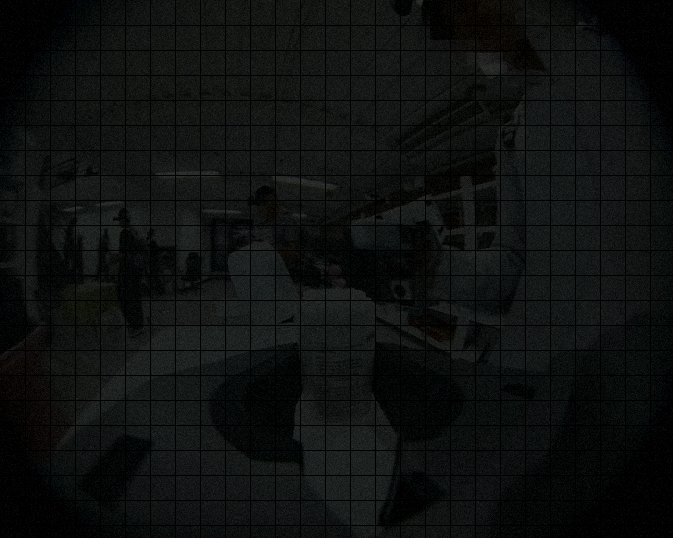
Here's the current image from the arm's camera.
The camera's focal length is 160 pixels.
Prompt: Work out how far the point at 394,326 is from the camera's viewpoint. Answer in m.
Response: 2.62 meters

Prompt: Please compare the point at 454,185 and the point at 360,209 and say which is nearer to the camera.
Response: The point at 454,185

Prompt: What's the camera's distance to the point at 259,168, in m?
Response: 3.01 meters

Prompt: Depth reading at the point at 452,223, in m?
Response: 2.15 meters

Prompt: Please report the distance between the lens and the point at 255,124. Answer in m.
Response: 1.74 meters

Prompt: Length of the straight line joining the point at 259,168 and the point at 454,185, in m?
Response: 3.81 meters

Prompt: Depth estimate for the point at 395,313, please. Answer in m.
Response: 2.40 meters

